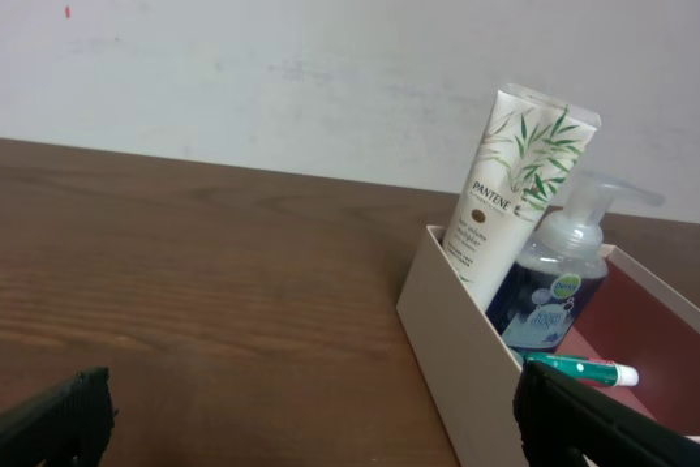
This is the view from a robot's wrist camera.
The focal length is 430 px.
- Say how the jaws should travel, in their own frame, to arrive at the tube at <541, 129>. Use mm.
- 148mm to the right, then 16mm up, then 193mm forward.
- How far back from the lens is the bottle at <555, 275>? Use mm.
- 317mm.
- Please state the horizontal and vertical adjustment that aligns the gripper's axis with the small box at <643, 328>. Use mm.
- 282mm to the right, then 150mm down.
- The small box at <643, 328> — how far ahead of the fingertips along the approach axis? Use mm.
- 208mm.
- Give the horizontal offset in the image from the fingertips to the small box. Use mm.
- 282mm to the right.
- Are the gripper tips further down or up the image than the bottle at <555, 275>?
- Down.
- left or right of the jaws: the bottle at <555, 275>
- Right.
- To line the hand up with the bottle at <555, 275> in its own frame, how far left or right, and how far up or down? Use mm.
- 190mm to the right, then 95mm down.
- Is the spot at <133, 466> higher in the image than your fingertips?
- No.
